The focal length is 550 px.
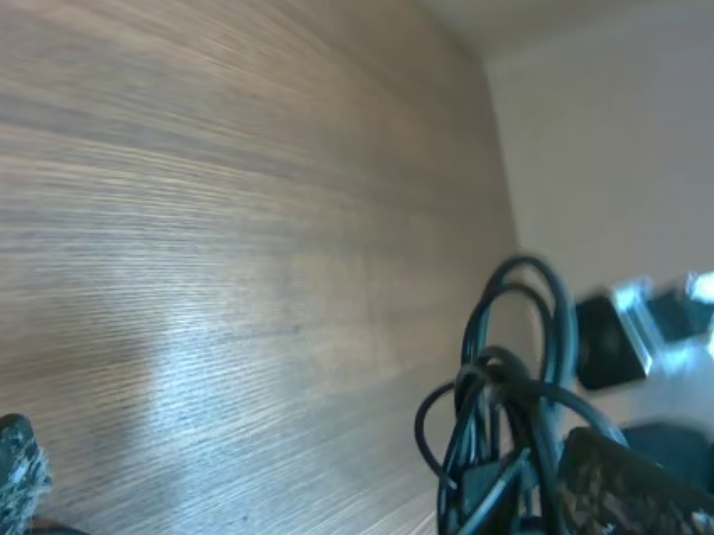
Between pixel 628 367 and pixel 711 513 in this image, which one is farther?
pixel 628 367

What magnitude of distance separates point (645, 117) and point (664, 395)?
0.63 meters

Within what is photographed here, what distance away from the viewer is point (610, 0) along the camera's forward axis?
2.333 ft

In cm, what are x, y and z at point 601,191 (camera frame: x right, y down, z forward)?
(33.3, -10.5, 77.9)

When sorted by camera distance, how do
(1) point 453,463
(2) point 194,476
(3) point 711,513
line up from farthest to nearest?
(2) point 194,476
(1) point 453,463
(3) point 711,513

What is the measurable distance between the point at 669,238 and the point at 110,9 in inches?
28.43

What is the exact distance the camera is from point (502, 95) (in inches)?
32.75

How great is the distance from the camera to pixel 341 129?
1.413 ft

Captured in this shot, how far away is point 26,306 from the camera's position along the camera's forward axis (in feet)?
0.65

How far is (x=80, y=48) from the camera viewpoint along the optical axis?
0.773ft

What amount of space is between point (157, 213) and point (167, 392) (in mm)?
86

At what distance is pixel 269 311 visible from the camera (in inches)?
12.68

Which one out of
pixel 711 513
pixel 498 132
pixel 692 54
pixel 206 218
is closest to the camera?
pixel 711 513

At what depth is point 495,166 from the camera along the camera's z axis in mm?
789

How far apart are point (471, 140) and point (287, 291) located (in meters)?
0.46

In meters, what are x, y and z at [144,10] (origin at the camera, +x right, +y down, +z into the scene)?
(-0.111, -0.134, 0.272)

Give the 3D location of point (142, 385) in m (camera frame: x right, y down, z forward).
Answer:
(-0.096, 0.053, 0.239)

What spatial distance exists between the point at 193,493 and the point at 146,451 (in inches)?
1.40

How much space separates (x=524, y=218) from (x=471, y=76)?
0.22 meters

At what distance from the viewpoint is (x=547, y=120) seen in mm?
807

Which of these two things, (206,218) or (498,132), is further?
(498,132)

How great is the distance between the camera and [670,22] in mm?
729

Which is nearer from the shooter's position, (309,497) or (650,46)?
(309,497)
